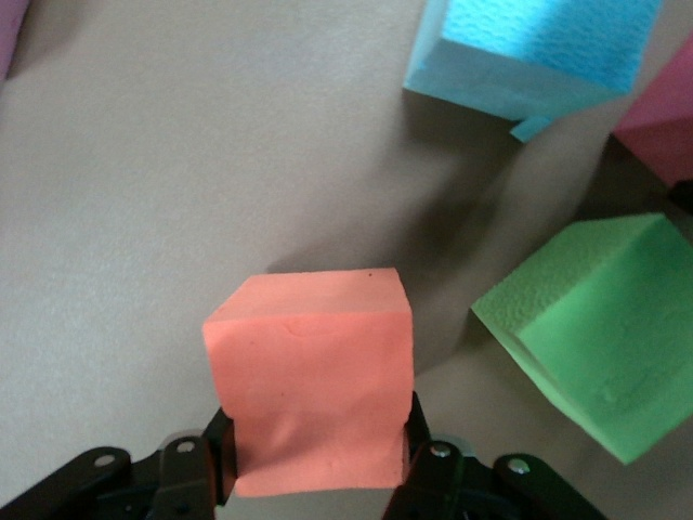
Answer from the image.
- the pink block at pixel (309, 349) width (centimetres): 6
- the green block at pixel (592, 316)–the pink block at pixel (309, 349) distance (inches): 4
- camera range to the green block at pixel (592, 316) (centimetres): 13
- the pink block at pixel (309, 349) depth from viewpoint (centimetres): 12
